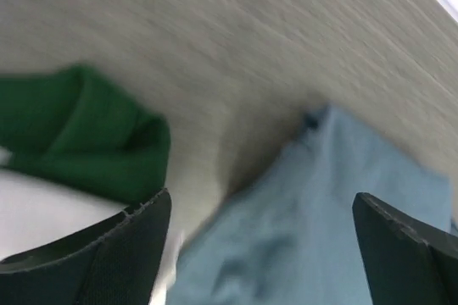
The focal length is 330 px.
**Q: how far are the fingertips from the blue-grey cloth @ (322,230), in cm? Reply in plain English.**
The gap is 8.8 cm.

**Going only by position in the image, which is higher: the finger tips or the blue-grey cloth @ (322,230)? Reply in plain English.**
The finger tips are higher in the image.

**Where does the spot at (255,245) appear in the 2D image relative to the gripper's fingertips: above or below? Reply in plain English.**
The spot at (255,245) appears below the gripper's fingertips in the 2D image.

